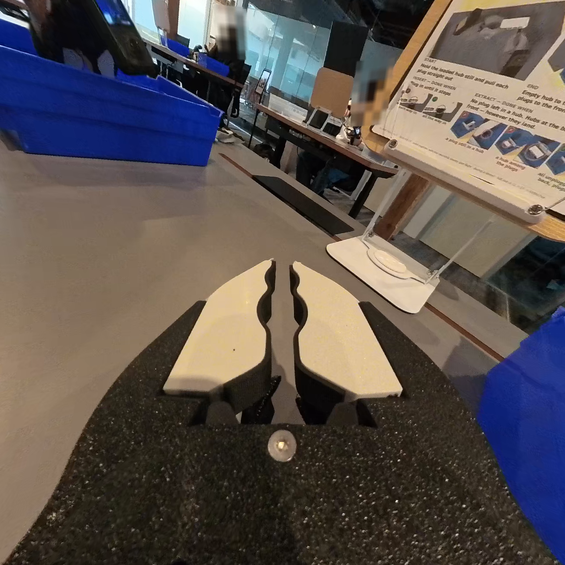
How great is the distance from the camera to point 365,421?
0.195 feet

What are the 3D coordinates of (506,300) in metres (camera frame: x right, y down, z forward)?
(2.656, 0.215, 2.810)

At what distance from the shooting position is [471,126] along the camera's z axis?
1.018 feet

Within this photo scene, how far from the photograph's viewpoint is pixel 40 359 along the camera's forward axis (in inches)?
5.38

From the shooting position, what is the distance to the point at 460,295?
1.480 ft

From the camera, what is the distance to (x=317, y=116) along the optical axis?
1864mm

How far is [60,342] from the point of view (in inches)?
5.78

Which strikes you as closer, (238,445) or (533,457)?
(238,445)

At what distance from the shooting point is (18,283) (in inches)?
6.52

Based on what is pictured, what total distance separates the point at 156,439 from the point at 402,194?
2608mm

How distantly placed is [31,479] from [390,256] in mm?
474

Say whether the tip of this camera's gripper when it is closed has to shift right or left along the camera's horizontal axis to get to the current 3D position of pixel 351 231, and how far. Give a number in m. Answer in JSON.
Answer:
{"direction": "right", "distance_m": 0.148}

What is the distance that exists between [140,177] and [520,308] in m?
3.760

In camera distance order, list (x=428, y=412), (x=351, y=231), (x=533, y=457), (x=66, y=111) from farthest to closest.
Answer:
1. (x=351, y=231)
2. (x=66, y=111)
3. (x=533, y=457)
4. (x=428, y=412)

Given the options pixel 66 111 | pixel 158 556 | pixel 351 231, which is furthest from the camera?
pixel 351 231

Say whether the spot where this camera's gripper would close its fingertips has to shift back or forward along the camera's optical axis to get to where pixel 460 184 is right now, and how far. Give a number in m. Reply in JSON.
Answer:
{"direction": "forward", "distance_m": 0.168}

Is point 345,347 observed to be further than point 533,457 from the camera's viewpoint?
No

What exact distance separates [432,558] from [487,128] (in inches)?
16.92

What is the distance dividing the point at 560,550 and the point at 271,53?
6008 mm

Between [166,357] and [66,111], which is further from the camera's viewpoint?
[66,111]

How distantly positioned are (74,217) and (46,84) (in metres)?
0.162

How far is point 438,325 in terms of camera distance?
0.333 metres

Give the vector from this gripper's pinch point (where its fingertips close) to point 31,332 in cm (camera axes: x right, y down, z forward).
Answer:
(-15.4, 4.1, 0.2)

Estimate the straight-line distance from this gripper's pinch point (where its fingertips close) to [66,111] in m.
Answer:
0.355

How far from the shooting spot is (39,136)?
0.936ft

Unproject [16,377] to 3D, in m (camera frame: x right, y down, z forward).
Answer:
(-0.142, 0.051, 0.127)

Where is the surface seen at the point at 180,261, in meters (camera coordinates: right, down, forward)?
(-0.104, -0.021, 0.242)
